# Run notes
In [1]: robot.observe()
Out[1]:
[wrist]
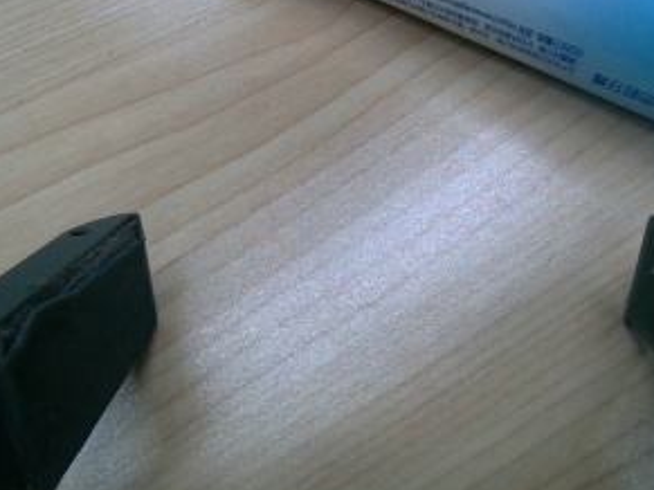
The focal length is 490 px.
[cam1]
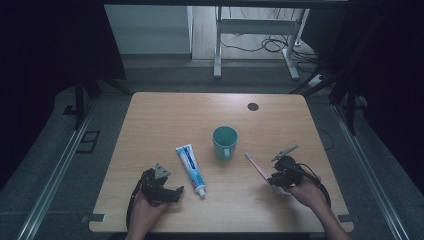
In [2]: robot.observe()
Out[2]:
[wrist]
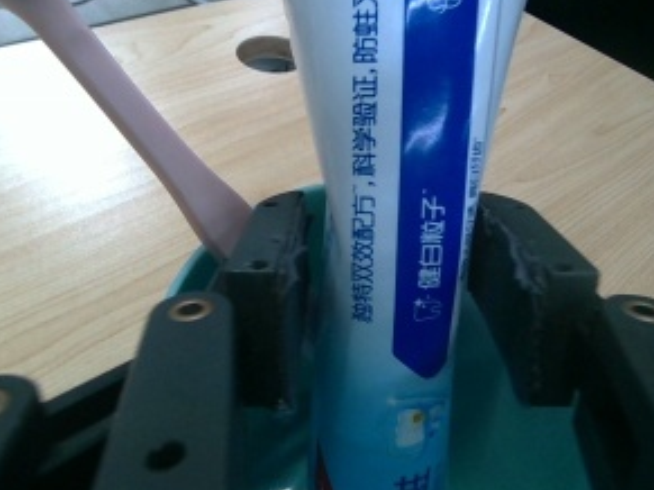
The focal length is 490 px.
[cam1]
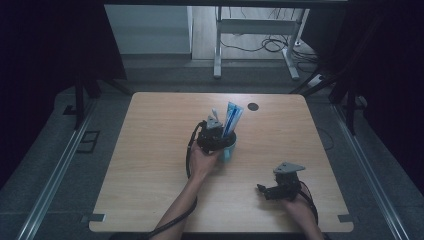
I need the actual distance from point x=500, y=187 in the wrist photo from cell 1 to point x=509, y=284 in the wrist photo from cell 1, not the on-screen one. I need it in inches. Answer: 0.9
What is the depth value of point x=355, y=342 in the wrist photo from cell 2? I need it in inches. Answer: 3.1
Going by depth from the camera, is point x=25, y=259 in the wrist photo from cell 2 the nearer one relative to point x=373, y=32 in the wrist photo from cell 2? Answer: no
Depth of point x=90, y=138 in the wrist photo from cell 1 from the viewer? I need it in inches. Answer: 4.6
